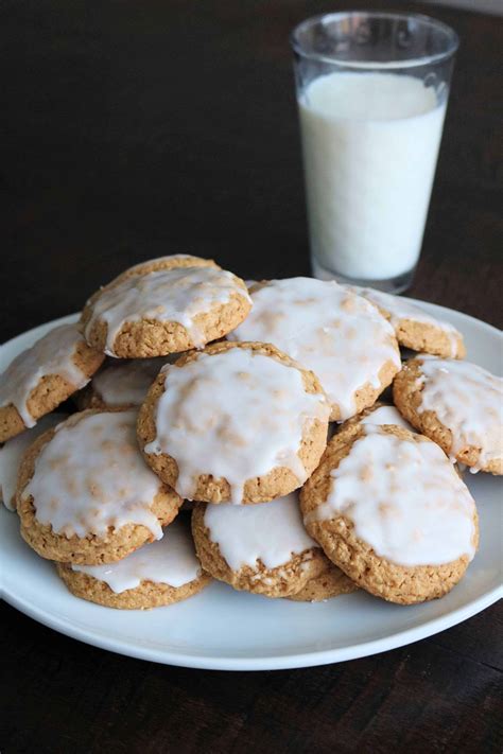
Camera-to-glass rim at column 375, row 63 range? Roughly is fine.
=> 756 mm
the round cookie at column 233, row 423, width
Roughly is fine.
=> 74 mm
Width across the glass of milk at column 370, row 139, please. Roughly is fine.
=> 70 mm
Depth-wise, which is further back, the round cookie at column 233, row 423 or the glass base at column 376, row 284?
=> the glass base
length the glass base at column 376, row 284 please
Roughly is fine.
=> 53 mm
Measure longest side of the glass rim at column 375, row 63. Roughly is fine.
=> 86 mm
